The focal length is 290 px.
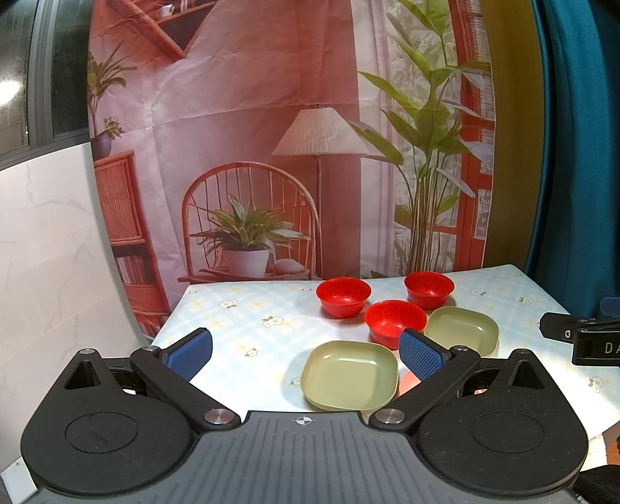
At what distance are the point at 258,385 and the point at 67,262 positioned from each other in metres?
0.924

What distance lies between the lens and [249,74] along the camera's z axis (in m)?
0.634

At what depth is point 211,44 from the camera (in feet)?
1.954

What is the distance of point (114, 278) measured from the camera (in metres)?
1.038

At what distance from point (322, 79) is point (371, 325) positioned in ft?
1.953

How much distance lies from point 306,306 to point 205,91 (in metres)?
0.632

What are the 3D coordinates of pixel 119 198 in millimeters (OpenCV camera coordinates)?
(-610, -210, 804)

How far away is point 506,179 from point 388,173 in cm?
38.9

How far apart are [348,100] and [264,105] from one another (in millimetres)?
217

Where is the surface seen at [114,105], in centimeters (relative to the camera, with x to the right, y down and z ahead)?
(-59.5, -49.5, 67.0)

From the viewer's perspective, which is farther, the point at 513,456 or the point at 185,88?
the point at 185,88

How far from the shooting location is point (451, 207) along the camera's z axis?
2.416 feet

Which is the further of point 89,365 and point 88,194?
point 88,194

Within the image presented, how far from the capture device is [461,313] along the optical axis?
53.7 centimetres

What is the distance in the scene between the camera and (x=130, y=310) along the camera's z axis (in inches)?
44.29

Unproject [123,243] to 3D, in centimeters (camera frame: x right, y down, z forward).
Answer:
(-63.1, -6.6, 87.4)

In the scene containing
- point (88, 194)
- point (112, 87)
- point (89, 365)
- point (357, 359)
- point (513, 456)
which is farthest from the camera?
point (88, 194)

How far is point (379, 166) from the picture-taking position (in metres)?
0.715

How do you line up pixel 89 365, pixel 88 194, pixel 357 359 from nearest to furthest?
1. pixel 89 365
2. pixel 357 359
3. pixel 88 194

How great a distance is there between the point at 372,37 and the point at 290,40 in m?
0.212

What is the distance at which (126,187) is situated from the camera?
786mm

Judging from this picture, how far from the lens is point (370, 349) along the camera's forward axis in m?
0.480
